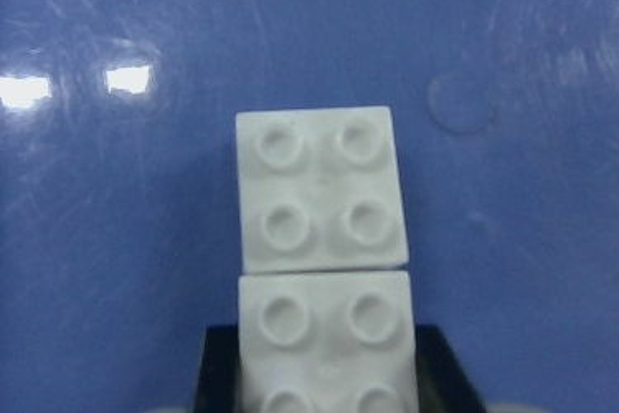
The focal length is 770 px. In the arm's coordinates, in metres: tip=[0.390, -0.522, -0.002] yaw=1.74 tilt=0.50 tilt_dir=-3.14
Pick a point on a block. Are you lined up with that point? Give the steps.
Block: pixel (321, 205)
Where the gripper would land: (323, 374)
Gap right in the image ≈ -0.002 m
Gap up in the image ≈ 0.031 m
Image right, in the arm's axes = (cos(yaw), sin(yaw)) = (cos(1.74), sin(1.74)) = (-0.168, 0.986)
Image up, in the arm's axes = (-sin(yaw), cos(yaw)) = (-0.986, -0.168)
Move = gap right · image right + gap up · image up = -0.002 · (-0.168, 0.986) + 0.031 · (-0.986, -0.168) = (-0.030, -0.007) m
Target = tip + move = (0.390, -0.522) + (-0.030, -0.007) = (0.360, -0.529) m
Length of the move = √((-0.030)² + (-0.007)²) = 0.031 m
Lined up (within 0.02 m)? 0.031 ≥ 0.02, so no
